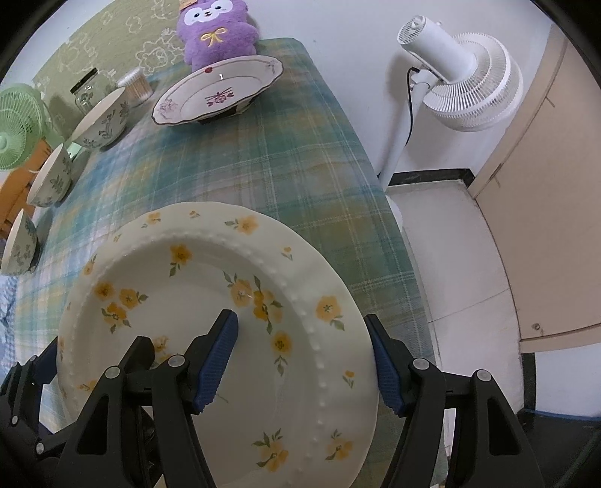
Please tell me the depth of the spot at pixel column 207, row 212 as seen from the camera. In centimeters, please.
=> It's 12.3 cm away.
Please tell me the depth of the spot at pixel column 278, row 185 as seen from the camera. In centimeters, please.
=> It's 17.9 cm away.
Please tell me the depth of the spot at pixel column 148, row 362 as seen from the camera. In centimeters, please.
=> It's 10.3 cm away.
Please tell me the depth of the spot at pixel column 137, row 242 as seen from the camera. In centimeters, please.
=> It's 11.8 cm away.
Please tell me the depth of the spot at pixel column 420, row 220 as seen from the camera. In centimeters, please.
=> It's 92.8 cm away.
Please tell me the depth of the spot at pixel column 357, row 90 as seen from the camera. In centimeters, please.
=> It's 51.3 cm away.
